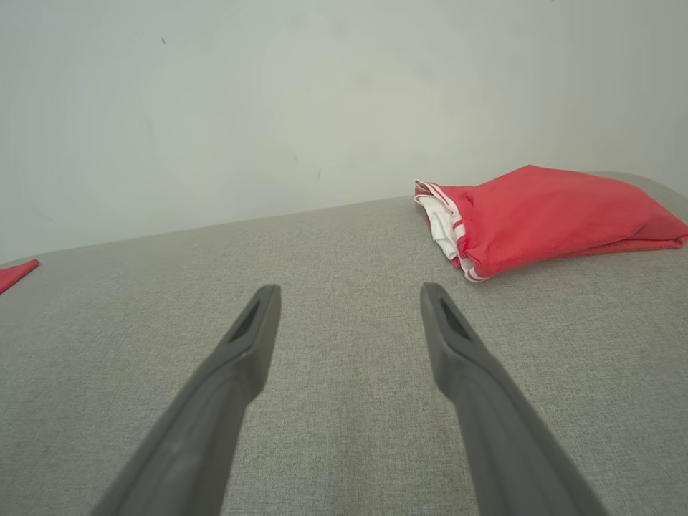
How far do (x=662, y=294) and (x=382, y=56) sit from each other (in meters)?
0.451

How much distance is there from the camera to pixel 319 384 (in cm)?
22.9

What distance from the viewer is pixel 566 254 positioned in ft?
0.869

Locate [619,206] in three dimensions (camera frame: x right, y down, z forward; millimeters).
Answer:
(234, -44, 283)

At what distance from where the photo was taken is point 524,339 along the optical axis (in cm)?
22.6

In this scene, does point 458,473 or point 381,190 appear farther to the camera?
point 381,190

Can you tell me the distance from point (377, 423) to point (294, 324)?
0.342 ft

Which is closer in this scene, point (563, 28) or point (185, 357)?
point (185, 357)

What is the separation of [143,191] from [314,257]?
0.464m

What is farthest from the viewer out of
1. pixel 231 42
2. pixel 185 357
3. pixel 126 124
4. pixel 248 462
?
pixel 126 124

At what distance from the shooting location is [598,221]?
27.1 cm

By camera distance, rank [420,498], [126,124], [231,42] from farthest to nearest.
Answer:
[126,124]
[231,42]
[420,498]

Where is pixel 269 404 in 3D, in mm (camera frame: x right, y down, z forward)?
(-47, 93, 225)

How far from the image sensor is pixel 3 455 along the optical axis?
0.776 feet

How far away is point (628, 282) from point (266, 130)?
1.707ft

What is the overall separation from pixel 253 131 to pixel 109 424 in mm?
465

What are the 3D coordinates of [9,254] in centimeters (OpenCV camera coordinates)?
(-70.5, -0.8, 75.1)

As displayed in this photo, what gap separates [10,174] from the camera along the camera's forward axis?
2.153 feet

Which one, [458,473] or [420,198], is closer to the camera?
[458,473]

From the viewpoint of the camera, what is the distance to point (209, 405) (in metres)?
0.069

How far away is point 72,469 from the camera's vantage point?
21.9 centimetres

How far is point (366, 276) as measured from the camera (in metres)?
0.309

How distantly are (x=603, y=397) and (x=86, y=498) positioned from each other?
0.300 metres
